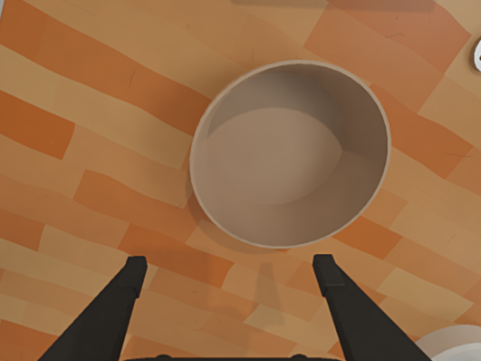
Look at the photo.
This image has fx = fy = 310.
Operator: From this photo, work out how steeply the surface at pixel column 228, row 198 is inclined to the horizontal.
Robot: 71°
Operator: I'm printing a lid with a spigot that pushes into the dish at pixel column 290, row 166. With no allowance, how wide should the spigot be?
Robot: 0.097 m
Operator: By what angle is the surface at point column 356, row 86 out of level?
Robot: 84°
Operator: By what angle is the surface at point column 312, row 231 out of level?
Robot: 85°
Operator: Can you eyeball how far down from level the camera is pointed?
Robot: 64°
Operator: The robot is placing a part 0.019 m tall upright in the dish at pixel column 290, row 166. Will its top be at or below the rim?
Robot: yes
